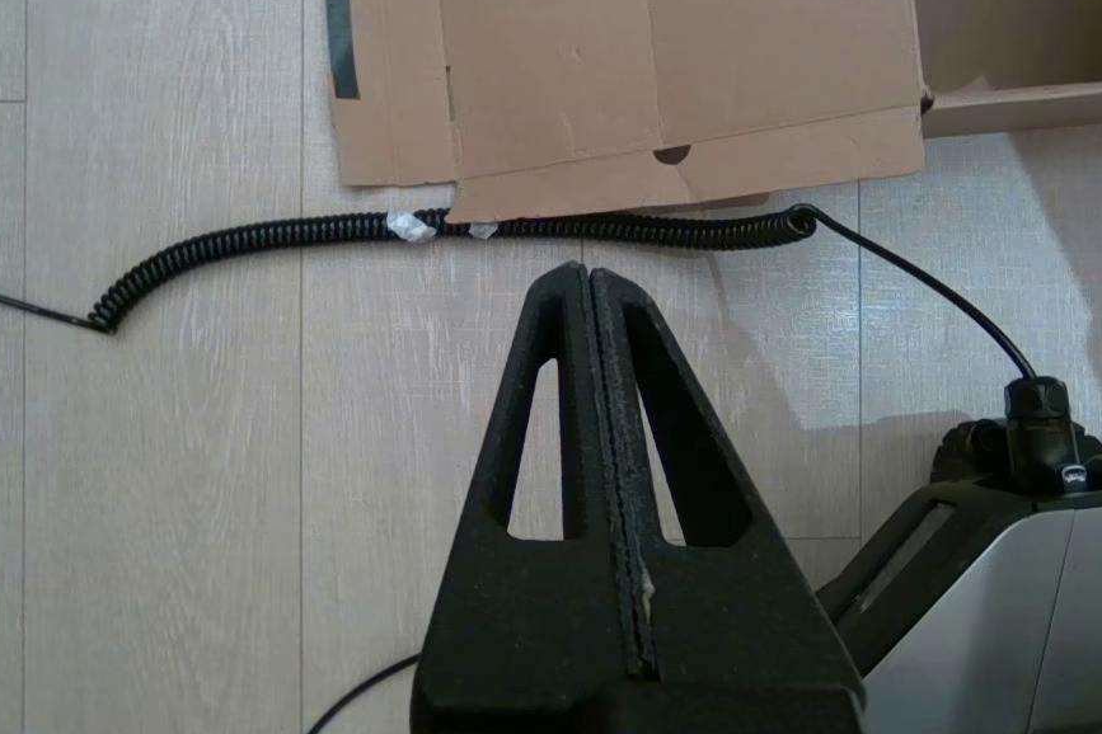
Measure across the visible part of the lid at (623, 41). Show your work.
Actual span: about 39.0 cm
Edges: (329, 41), (919, 41)
Span in pixels = 919 - 329 = 590 px
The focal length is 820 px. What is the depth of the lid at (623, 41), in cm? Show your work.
Depth = focal length * actual span / span in pixels = 820 * 39.0 / 590 = 54.2 cm
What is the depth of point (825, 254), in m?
0.591
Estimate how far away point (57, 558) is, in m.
0.594
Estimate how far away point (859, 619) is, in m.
0.377
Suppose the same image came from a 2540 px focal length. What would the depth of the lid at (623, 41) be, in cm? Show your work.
Depth = focal length * actual span / span in pixels = 2540 * 39.0 / 590 = 167.9 cm
